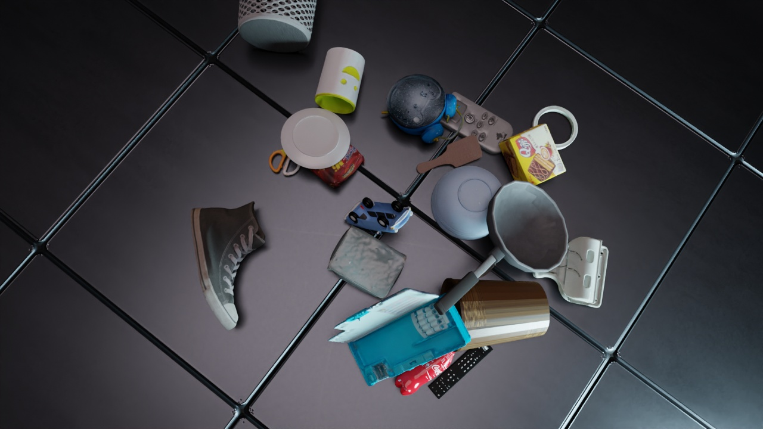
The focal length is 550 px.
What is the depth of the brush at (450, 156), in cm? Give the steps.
Edges: (416, 170), (480, 145)
Actual size across the line of sight: about 13.9 cm
Size in the image = sqrt((480 - 416)^2 + (170 - 145)^2) = 69 px
Depth = focal length * actual size / size in the image = 550 * 13.9 / 69 = 110.8 cm
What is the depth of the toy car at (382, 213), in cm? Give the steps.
Edges: (351, 208), (407, 222)
Actual size across the line of sight: about 10.7 cm
Size in the image = sqrt((407 - 351)^2 + (222 - 208)^2) = 58 px
Depth = focal length * actual size / size in the image = 550 * 10.7 / 58 = 101.5 cm
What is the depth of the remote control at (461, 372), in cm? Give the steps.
Edges: (434, 394), (487, 345)
Actual size across the line of sight: about 13.7 cm
Size in the image = sqrt((487 - 434)^2 + (394 - 345)^2) = 72 px
Depth = focal length * actual size / size in the image = 550 * 13.7 / 72 = 104.7 cm
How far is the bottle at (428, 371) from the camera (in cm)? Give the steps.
Edges: (396, 386), (455, 352)
Actual size across the line of sight: about 12.6 cm
Size in the image = sqrt((455 - 396)^2 + (386 - 352)^2) = 68 px
Depth = focal length * actual size / size in the image = 550 * 12.6 / 68 = 101.9 cm
